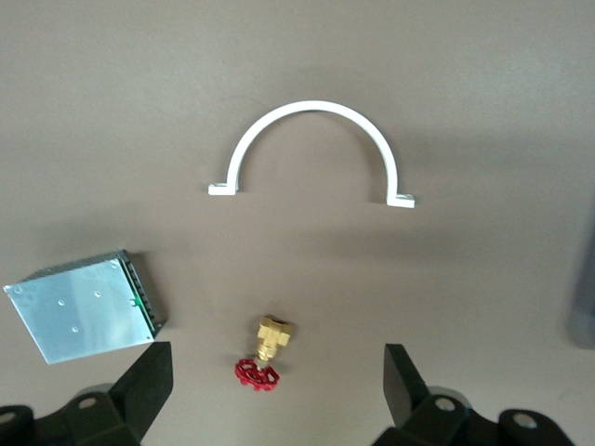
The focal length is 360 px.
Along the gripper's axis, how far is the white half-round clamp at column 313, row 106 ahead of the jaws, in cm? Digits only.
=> 17.2
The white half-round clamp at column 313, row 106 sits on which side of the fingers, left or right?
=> right
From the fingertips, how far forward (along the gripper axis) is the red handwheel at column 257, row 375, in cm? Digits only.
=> 22.4
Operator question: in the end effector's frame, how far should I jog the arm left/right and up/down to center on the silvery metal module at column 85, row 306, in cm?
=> 21.3 to the left / 3.8 down
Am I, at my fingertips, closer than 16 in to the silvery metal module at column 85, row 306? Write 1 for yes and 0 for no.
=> 1
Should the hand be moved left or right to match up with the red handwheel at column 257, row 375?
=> left
